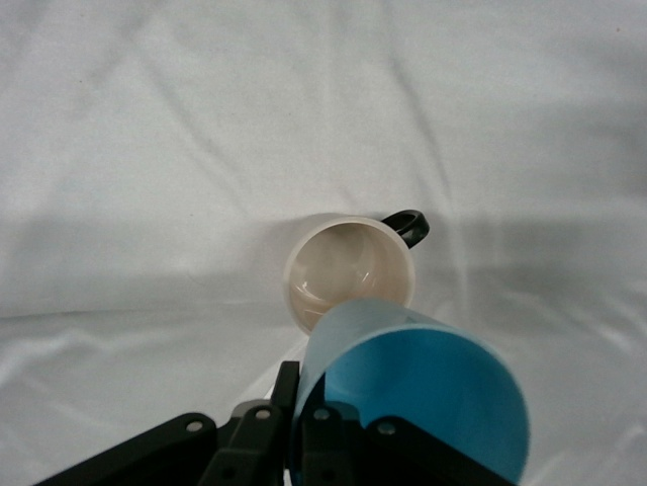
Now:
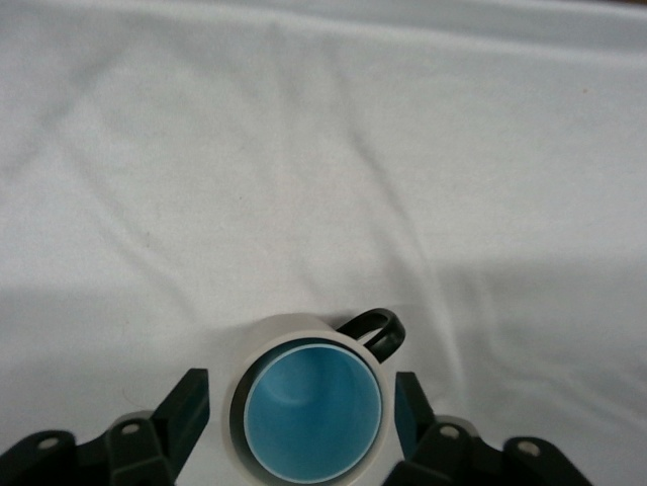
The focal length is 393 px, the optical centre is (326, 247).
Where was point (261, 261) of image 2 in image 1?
[304, 171]
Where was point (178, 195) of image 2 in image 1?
[236, 108]
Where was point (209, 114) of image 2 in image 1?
[266, 34]
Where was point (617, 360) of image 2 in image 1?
[603, 283]
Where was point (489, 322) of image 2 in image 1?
[496, 240]
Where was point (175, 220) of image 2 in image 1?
[233, 129]
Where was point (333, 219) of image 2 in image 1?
[369, 138]
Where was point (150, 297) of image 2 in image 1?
[210, 195]
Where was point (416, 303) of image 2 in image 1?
[434, 218]
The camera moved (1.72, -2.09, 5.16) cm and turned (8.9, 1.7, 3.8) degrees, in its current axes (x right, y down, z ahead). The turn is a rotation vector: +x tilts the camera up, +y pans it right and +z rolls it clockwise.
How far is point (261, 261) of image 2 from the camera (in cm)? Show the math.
Match in image 1: (304, 171)
Lens distortion: small
Corrected for the turn = (304, 171) rotated by (-8.9, -1.7, -3.8) degrees = (290, 235)
Parallax in x = 290 - 261 = 29 px
Pixels from centre = 290 - 326 = -36 px
Depth = (focal length * move right - pixels from centre * move ahead) / parallax = (393 * 1.72 - (-36) * 5.16) / 29 = (675.96 - (-185.76)) / 29 = 861.72 / 29 = 29.7 cm
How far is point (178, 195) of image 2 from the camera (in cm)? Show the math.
Match in image 1: (236, 108)
Lens distortion: small
Corrected for the turn = (236, 108) rotated by (-8.9, -1.7, -3.8) degrees = (221, 179)
Parallax in x = 221 - 178 = 43 px
Pixels from centre = 221 - 326 = -105 px
Depth = (focal length * move right - pixels from centre * move ahead) / parallax = (393 * 1.72 - (-105) * 5.16) / 43 = (675.96 - (-541.8)) / 43 = 1217.76 / 43 = 28.3 cm
